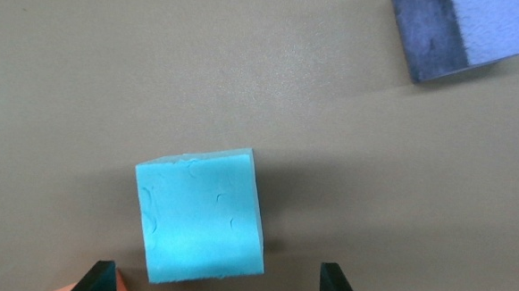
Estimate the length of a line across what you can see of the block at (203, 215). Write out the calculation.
Physical size ≈ 5.6 cm
Opposite edges: (142, 223), (258, 209)
Size in the image = √((258 - 142)² + (223 - 209)²) = 117 px
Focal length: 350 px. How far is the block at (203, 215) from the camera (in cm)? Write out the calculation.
Distance from the camera = focal length × physical size / size in the image = 350 × 5.6 / 117 = 16.8 cm
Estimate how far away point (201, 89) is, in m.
0.23
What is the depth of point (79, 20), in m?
0.23
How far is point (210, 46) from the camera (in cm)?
22.5
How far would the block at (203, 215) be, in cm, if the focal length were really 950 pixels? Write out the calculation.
Distance from the camera = focal length × physical size / size in the image = 950 × 5.6 / 117 = 45.5 cm
